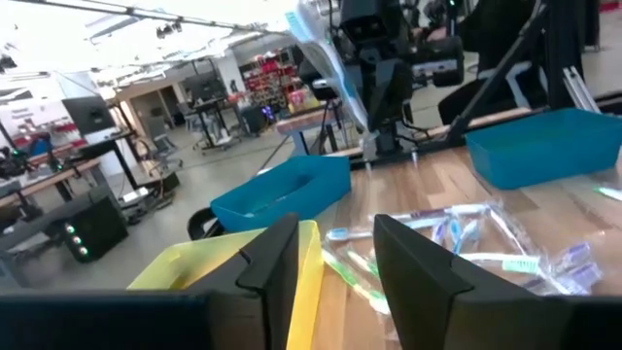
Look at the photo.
Q1. Is it the surface at 539,131 or the surface at 53,184 that's closer to the camera?
A1. the surface at 539,131

Q2. Give me the range from the camera to the surface at 280,264.
A2. about 0.07 m

Q3. farther from camera: the surface at 94,272 or the surface at 483,30?
A3. the surface at 94,272

Q4. Would the surface at 160,276 be more than 0.21 m from the camera in this shot? Yes or no?
A4. yes

Q5. The surface at 81,254 is how far from the camera?
A5. about 3.12 m

